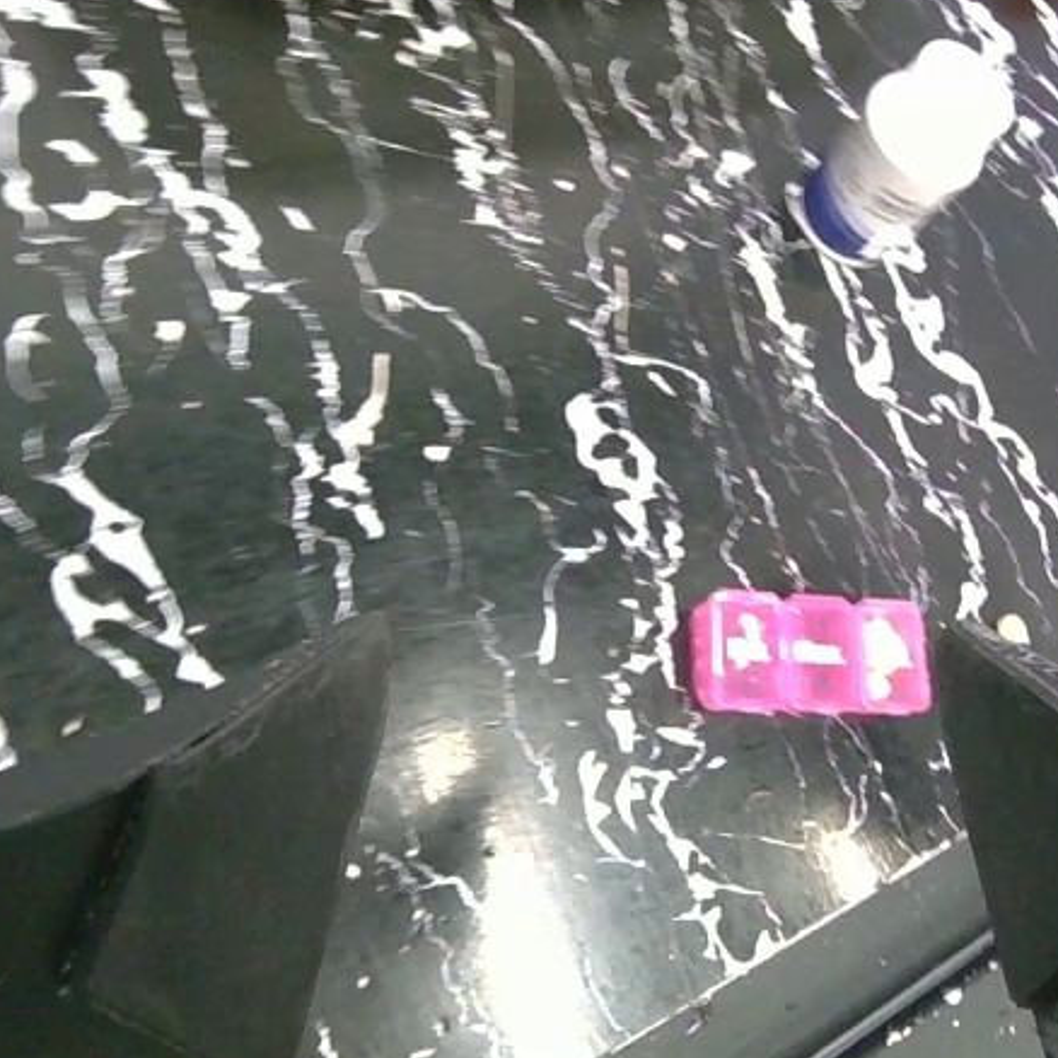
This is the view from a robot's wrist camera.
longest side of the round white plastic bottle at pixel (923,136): 9.3 centimeters
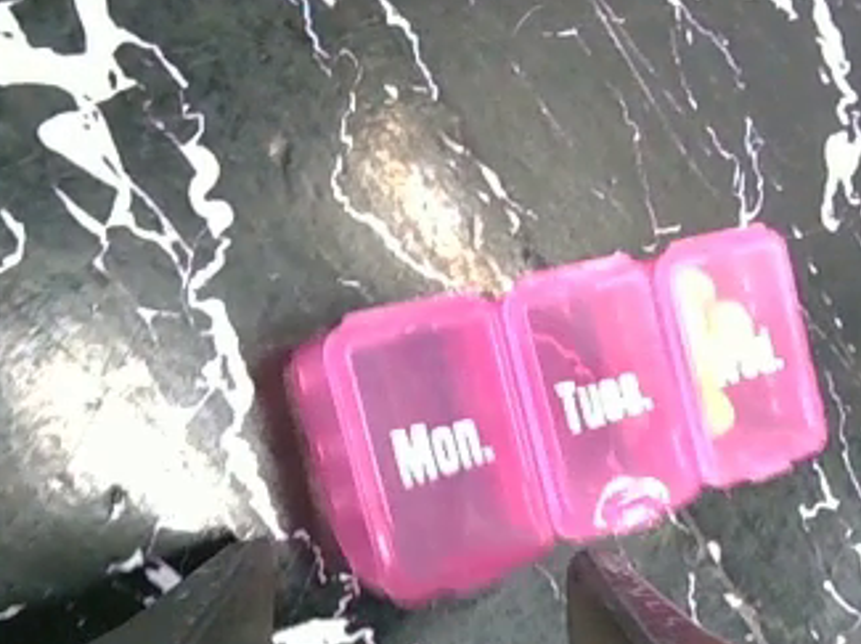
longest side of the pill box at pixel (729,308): 4.0 centimeters
